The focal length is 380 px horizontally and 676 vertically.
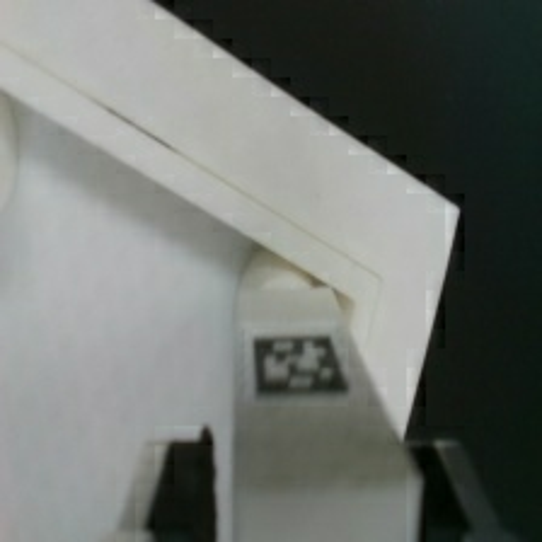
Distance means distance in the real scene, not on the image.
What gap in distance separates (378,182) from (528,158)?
7.8 cm

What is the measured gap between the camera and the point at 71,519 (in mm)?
157

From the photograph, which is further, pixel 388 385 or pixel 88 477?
pixel 88 477

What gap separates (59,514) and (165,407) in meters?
0.051

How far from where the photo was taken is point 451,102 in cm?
15.0

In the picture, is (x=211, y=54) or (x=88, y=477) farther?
(x=88, y=477)

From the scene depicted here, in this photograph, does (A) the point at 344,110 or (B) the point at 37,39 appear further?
(A) the point at 344,110

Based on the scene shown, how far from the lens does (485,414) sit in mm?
170

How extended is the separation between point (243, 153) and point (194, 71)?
19mm

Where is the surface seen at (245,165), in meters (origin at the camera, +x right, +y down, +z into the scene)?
(-0.009, -0.018, 0.118)

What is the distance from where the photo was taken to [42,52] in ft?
0.358

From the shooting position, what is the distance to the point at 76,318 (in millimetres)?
146

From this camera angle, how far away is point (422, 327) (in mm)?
131

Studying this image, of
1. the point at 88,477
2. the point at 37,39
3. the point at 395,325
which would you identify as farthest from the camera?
the point at 88,477

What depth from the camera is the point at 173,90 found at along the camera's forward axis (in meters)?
0.113

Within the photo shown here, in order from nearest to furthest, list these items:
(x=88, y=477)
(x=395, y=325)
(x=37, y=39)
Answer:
(x=37, y=39) < (x=395, y=325) < (x=88, y=477)

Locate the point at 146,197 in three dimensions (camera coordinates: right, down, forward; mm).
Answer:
(-48, -15, 142)

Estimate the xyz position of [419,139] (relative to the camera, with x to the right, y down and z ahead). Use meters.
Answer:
(0.057, -0.028, 0.151)

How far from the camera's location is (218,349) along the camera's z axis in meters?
0.153

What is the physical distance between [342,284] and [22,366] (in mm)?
122

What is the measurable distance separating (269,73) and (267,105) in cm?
2.9

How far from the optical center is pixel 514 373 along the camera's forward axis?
169mm

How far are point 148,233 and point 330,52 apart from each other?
7.8 centimetres
